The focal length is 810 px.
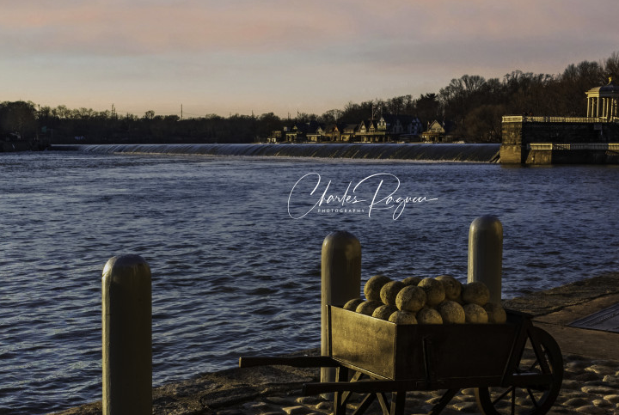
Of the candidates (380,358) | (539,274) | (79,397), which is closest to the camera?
(380,358)

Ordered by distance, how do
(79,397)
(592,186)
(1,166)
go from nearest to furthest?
(79,397) → (592,186) → (1,166)

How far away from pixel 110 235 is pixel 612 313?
15.9 meters

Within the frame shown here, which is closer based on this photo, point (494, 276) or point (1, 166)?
point (494, 276)

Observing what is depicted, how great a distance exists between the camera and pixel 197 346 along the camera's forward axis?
9662 mm

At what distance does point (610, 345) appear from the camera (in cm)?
676

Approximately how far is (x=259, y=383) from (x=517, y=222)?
20.2 meters

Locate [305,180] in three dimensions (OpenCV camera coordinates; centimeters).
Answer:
(-23, -176, 5208)

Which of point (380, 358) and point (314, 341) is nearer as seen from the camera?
point (380, 358)

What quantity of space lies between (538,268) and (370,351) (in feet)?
37.8

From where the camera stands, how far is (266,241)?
2010 centimetres

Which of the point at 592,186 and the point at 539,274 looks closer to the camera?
the point at 539,274

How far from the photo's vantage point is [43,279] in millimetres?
14728

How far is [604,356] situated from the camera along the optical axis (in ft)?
21.2

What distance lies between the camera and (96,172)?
62.9 m

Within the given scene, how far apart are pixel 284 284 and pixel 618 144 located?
7087 centimetres

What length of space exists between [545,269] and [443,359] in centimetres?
1146

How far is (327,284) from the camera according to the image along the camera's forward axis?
5402 mm

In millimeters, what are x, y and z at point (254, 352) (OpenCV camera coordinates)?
(-611, 1640, 9240)

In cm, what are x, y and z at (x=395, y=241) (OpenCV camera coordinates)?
(213, 84, 2012)

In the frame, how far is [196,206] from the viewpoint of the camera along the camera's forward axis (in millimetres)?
31023

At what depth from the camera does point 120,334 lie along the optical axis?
4274 millimetres

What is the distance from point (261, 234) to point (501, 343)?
688 inches
